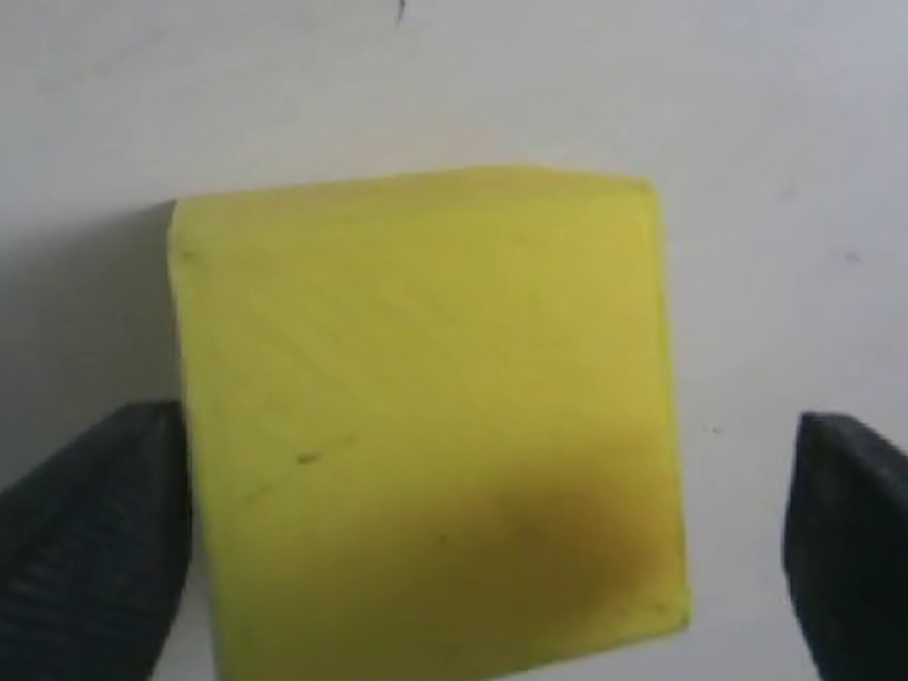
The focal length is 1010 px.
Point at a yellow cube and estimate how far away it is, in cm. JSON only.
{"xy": [428, 382], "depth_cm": 12.3}
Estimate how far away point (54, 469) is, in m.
0.10
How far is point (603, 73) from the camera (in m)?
0.19
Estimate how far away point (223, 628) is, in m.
0.12
